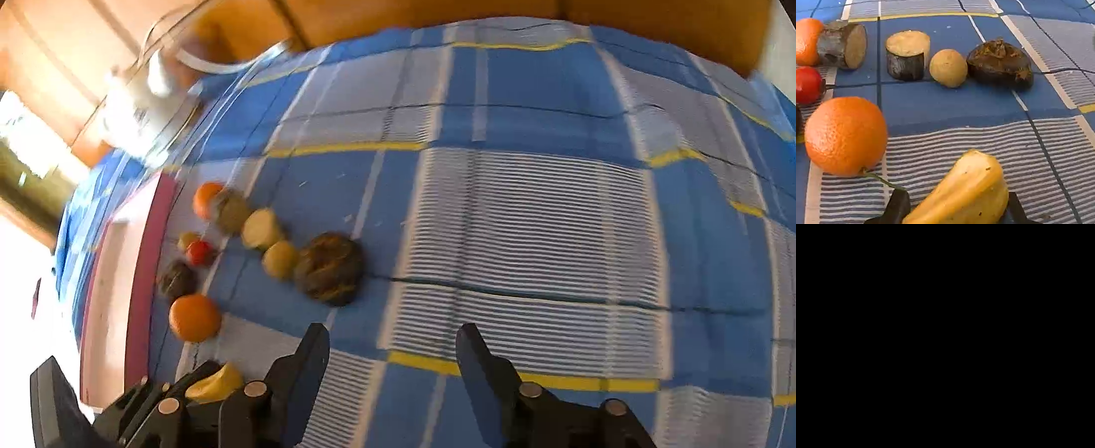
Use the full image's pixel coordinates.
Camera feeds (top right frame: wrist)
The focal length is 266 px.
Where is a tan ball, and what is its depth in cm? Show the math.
Pixel: (949, 68)
Edges: (929, 68), (967, 68)
Span in pixels = 967 - 929 = 38 px
True span ≈ 2.6 cm
Distance = focal length × true span / span in pixels = 266 × 2.6 / 38 = 18.2 cm
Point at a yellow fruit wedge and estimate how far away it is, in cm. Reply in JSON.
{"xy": [959, 212], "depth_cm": 9.2}
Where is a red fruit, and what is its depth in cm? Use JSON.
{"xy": [806, 85], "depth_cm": 14.7}
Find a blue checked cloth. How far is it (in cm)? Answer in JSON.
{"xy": [1084, 173], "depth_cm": 13.9}
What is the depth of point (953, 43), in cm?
22.3
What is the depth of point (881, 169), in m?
0.132
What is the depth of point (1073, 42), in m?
0.251
